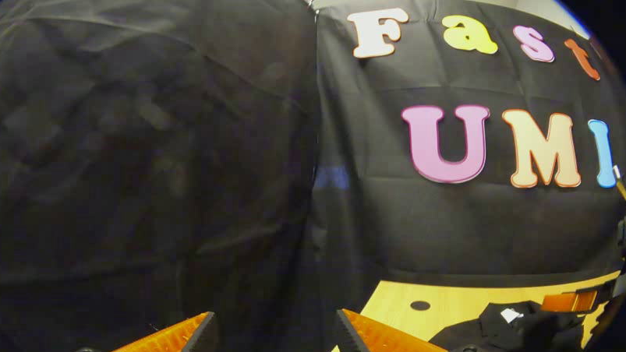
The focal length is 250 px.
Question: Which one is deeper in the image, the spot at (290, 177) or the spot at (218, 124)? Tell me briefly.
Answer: That would be the spot at (290, 177).

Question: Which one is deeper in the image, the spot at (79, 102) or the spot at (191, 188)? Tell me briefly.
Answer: That would be the spot at (191, 188).

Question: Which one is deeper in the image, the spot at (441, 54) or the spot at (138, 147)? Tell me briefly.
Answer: That would be the spot at (441, 54).

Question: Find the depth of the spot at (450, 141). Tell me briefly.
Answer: I'd estimate 777 mm.

